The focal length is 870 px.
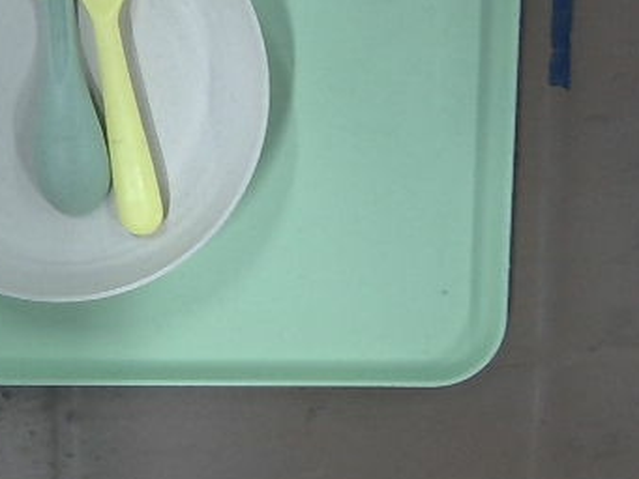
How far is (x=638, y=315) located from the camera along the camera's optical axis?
1.498 ft

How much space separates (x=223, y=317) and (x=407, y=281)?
0.093m

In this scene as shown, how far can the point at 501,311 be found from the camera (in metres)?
0.443

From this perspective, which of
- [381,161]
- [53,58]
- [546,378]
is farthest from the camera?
[546,378]

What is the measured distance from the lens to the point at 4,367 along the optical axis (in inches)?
16.83

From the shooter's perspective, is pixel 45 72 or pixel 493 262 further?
pixel 493 262

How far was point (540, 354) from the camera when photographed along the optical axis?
45.5 centimetres

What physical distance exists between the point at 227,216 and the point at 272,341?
7.3cm

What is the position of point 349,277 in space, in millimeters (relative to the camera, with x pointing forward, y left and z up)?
(438, -15, -19)

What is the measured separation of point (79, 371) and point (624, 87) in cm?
30.3

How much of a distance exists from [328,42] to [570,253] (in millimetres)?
160

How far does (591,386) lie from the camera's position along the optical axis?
461 millimetres

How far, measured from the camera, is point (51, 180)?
41.0 centimetres

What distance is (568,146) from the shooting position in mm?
437

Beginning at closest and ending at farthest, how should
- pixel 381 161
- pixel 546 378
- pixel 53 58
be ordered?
pixel 53 58, pixel 381 161, pixel 546 378

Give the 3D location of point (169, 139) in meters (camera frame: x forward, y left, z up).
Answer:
(0.416, 0.073, 0.049)

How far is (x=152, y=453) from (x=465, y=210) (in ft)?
0.661

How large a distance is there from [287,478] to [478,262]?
0.148m

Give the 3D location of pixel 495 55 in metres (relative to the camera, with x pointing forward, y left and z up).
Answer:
(0.422, -0.084, 0.088)

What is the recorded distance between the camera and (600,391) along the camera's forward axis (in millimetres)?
462

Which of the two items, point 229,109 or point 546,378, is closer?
point 229,109

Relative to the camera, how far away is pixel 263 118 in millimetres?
395

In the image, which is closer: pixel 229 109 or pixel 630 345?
pixel 229 109
